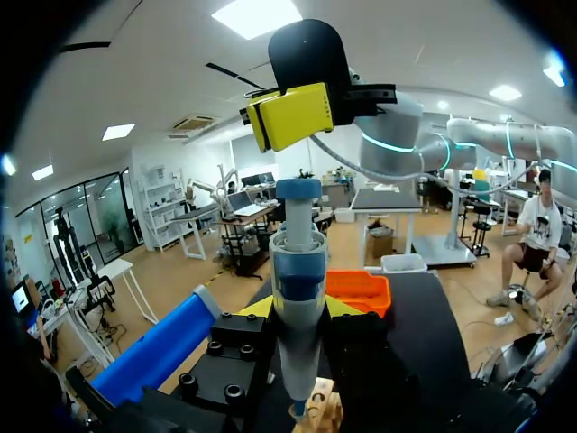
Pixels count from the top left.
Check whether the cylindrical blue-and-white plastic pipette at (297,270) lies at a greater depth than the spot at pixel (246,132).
No.

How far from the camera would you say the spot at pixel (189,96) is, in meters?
That's 2.096 m.

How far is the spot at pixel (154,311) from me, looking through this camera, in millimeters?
Depth: 1617 mm.

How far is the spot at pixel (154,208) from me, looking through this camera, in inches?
136.8 in, roughly.

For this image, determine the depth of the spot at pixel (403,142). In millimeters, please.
Approximately 245 mm.

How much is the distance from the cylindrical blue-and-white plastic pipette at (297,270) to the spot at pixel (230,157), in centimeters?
Somewhere around 691.9 cm.

